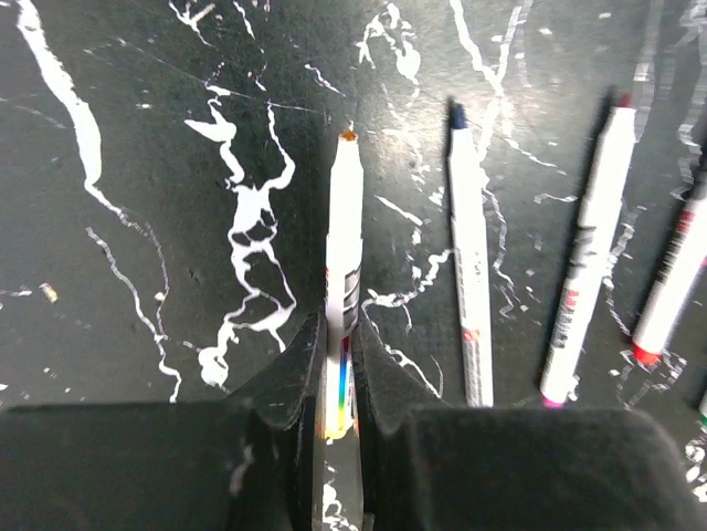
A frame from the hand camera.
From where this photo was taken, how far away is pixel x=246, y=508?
0.037 meters

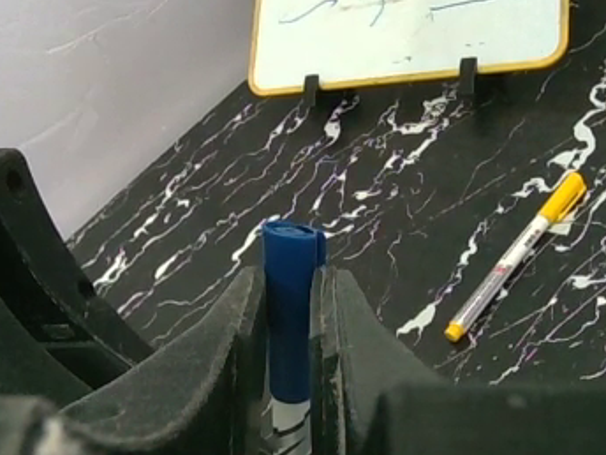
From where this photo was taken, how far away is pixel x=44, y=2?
0.635 meters

